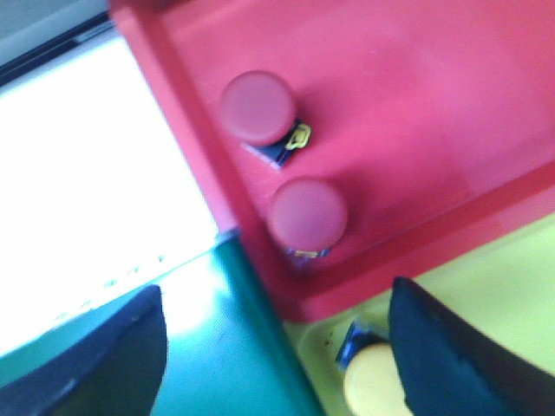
The spot at pixel (431, 106) appears at a camera distance of 27.9 cm.
The spot at pixel (39, 182) appears at a camera distance of 30.1 cm.
The spot at pixel (283, 106) appears at a camera distance of 20.9 cm.
